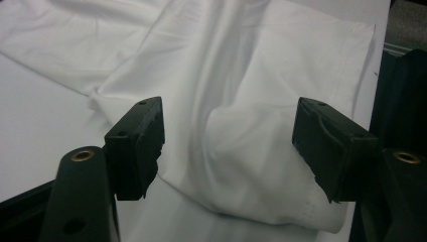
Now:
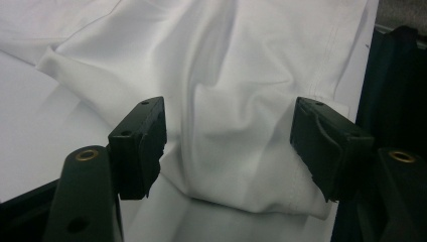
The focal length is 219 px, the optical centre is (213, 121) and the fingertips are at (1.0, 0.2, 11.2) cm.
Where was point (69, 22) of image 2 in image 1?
[109, 55]
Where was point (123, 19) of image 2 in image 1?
[149, 56]
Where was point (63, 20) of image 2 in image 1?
[104, 53]
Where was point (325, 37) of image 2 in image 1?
[335, 67]
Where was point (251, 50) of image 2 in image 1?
[266, 79]
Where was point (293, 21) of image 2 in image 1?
[306, 52]
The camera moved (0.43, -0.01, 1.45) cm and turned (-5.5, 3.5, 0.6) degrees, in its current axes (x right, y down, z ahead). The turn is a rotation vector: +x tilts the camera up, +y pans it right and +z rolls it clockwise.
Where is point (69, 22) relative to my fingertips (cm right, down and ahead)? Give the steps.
In image 1: (109, 55)
Lens distortion: small
Without the rotation = (109, 55) rotated by (5.5, -3.5, -0.6) degrees = (87, 30)
Shift in x = 87 - 69 = 18 px
Pixels from centre = 87 - 213 = -126 px
Depth = (focal length * move right - pixels from centre * move ahead) / shift = (219 * 0.43 - (-126) * 1.45) / 18 = (94.17 - (-182.7)) / 18 = 276.87 / 18 = 15.4 cm
Right of the camera = (x - centre x) * depth / focal length = (69 - 213) * 15.4 / 219 = -10.1 cm
Down from the camera = (y - centre y) * depth / focal length = (22 - 121) * 15.4 / 219 = -7.0 cm
From the fingertips = (right, down, depth) - fingertips = (-10.1, -7.0, 15.4) - (1.0, 0.2, 11.2) = (-11.1, -7.2, 4.2) cm
Between the fingers? no
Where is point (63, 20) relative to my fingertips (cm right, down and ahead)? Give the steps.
In image 1: (104, 53)
Lens distortion: small
Without the rotation = (104, 53) rotated by (5.5, -3.5, -0.6) degrees = (82, 28)
Shift in x = 82 - 63 = 19 px
Pixels from centre = 82 - 213 = -131 px
Depth = (focal length * move right - pixels from centre * move ahead) / shift = (219 * 0.43 - (-131) * 1.45) / 19 = (94.17 - (-189.95)) / 19 = 284.12 / 19 = 15.0 cm
Right of the camera = (x - centre x) * depth / focal length = (63 - 213) * 15.0 / 219 = -10.3 cm
Down from the camera = (y - centre y) * depth / focal length = (20 - 121) * 15.0 / 219 = -6.9 cm
From the fingertips = (right, down, depth) - fingertips = (-10.3, -6.9, 15.0) - (1.0, 0.2, 11.2) = (-11.3, -7.1, 3.8) cm
Between the fingers? no
